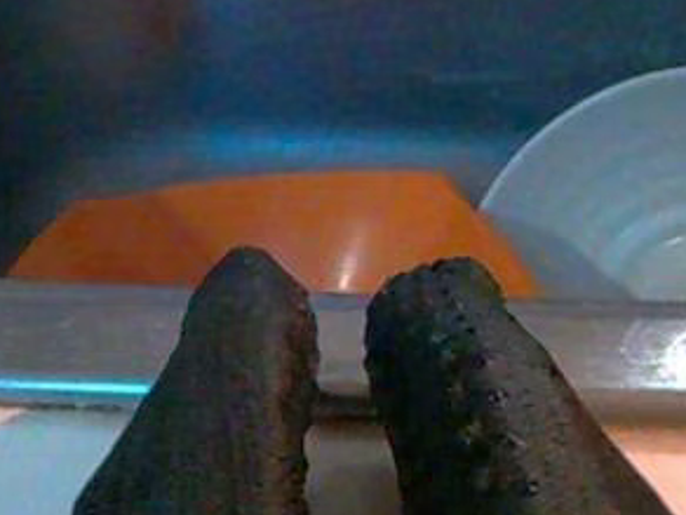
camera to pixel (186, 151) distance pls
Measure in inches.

It's 19.5 inches away.

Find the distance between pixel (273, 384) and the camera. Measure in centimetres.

The depth is 7.6 centimetres.

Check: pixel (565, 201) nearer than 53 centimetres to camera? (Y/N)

Y

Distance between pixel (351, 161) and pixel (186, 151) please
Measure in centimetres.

Just about 8.8 centimetres.

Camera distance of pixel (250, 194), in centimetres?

It's about 38.8 centimetres away.

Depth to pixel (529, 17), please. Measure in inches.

It's about 18.5 inches away.

